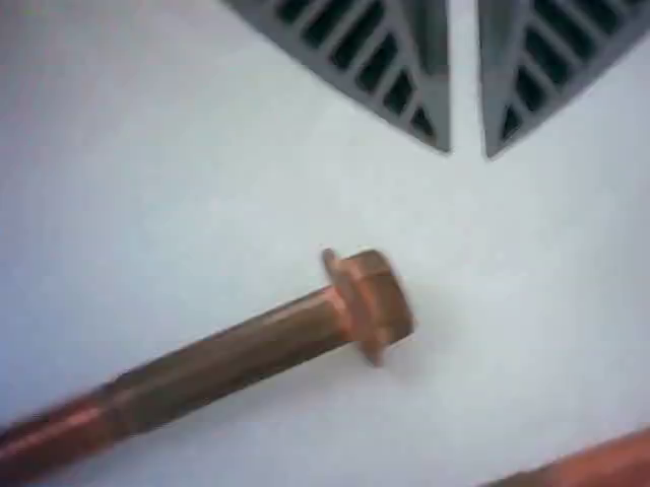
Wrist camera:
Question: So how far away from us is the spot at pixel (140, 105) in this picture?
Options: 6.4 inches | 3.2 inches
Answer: 6.4 inches

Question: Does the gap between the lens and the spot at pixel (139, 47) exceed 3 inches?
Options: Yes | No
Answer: Yes

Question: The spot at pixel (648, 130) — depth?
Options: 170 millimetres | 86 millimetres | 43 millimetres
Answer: 170 millimetres

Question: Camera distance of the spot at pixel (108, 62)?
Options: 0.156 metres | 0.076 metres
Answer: 0.156 metres

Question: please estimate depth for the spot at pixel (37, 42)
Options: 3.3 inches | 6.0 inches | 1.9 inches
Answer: 6.0 inches

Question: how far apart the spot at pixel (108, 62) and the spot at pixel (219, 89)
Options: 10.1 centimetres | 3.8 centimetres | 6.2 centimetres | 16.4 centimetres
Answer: 3.8 centimetres

